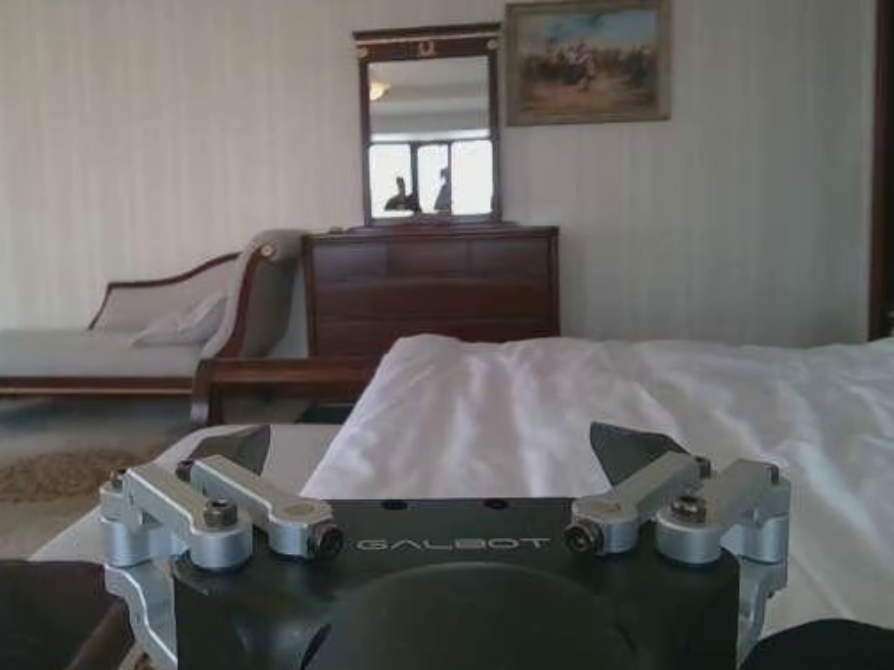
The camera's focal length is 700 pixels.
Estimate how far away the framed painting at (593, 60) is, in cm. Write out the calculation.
True size ~ 77.9 cm
Edges: (507, 64), (669, 57)
Size in pixels = sqrt((669 - 507)**2 + (64 - 57)**2) = 162 px
Distance = focal length * true size / size in pixels = 700 * 77.9 / 162 = 336.6 cm
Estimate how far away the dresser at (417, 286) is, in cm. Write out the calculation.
True size ~ 111.4 cm
Edges: (306, 295), (556, 277)
Size in pixels = sqrt((556 - 306)**2 + (295 - 277)**2) = 251 px
Distance = focal length * true size / size in pixels = 700 * 111.4 / 251 = 310.7 cm
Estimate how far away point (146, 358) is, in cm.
298.4
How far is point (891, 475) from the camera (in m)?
0.758
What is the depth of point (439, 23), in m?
3.480
